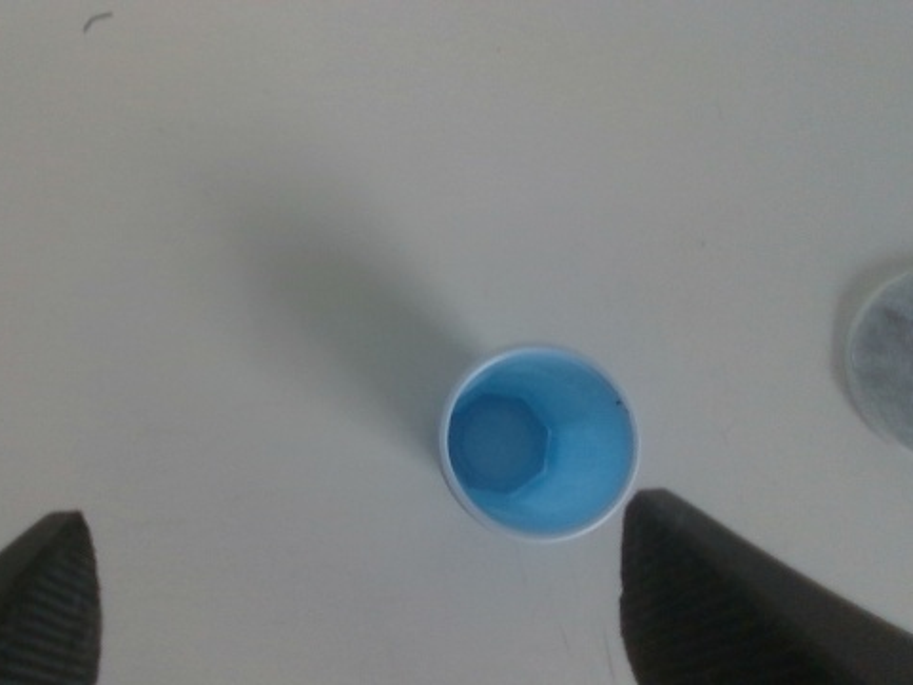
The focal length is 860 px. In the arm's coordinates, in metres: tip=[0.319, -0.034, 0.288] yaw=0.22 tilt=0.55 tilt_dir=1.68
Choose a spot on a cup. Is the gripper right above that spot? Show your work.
Cup: pixel (539, 446)
Where the gripper would land: (316, 524)
Error right in the picture ≈ 0.099 m
Error up in the picture ≈ 0.031 m
Picture right, in the arm's axes = (cos(yaw), sin(yaw)) = (cos(0.22), sin(0.22)) = (0.976, 0.218)
Picture up, in the arm's axes = (-sin(yaw), cos(yaw)) = (-0.218, 0.976)
Move = error right · picture right + error up · picture up = 0.099 · (0.976, 0.218) + 0.031 · (-0.218, 0.976) = (0.090, 0.052) m
Target = tip + move = (0.319, -0.034) + (0.090, 0.052) = (0.409, 0.018) m
Length of the move = √(0.090² + 0.052²) = 0.104 m
Lined up (within 0.02 m)? 0.104 ≥ 0.02, so no
